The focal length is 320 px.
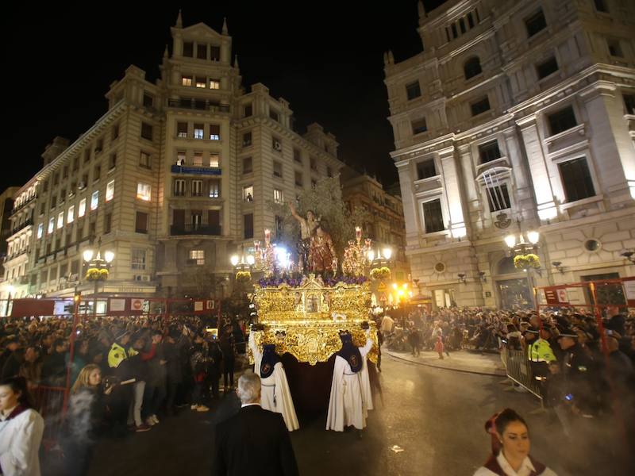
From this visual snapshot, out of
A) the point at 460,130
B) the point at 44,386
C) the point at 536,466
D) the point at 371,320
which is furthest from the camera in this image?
the point at 460,130

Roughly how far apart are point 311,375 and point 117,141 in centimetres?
3158

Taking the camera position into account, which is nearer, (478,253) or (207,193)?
(478,253)

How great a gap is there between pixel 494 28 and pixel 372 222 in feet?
76.4

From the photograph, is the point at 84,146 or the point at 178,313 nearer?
the point at 178,313

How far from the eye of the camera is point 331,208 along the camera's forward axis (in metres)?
20.9

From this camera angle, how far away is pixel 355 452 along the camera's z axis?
5790 millimetres

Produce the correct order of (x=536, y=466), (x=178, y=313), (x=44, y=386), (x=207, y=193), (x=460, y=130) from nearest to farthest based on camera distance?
1. (x=536, y=466)
2. (x=44, y=386)
3. (x=178, y=313)
4. (x=460, y=130)
5. (x=207, y=193)

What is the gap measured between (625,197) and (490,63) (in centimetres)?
1367

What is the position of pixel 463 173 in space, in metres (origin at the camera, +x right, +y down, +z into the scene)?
(11.13, -4.92, 24.33)

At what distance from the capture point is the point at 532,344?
776 cm

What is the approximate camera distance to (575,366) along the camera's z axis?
19.3ft

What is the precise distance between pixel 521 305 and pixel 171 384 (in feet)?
67.9

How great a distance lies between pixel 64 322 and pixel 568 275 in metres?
27.1

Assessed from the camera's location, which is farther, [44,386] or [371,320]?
[371,320]

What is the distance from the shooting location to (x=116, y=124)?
3110 centimetres

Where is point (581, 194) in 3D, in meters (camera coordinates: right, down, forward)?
(15.36, -2.52, 18.61)

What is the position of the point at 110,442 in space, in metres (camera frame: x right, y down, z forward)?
(-4.23, 4.18, 6.60)

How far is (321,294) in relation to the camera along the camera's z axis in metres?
8.81

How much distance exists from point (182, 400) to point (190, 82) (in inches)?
1281

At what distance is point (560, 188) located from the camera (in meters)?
19.4

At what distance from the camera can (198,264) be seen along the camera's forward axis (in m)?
28.6

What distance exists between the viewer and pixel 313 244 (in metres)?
9.90
